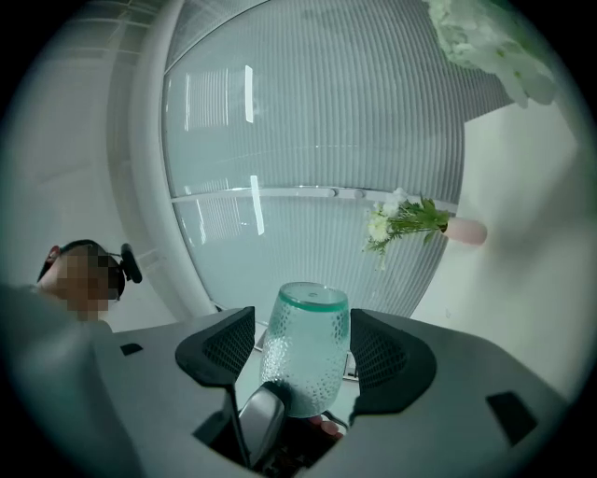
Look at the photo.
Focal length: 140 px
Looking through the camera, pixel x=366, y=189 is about 44.1 cm away.
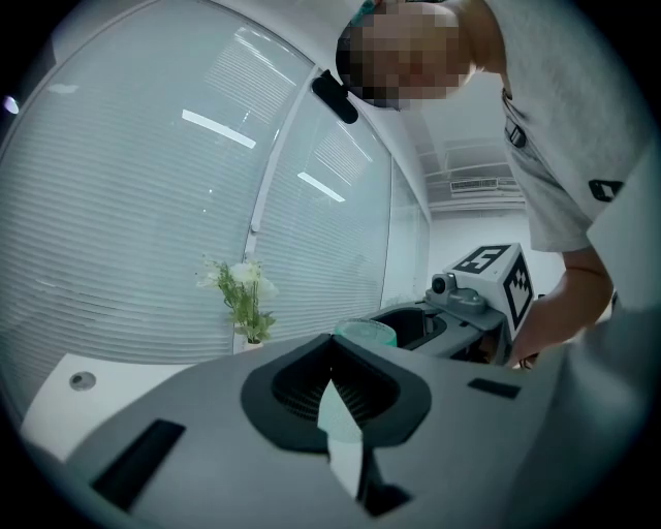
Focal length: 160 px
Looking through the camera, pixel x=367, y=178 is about 105.4 cm away.
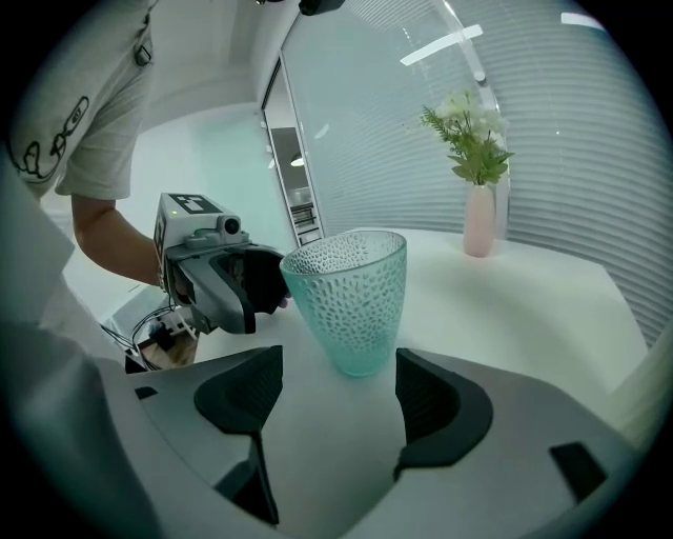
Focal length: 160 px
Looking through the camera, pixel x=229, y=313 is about 8.6 cm away.
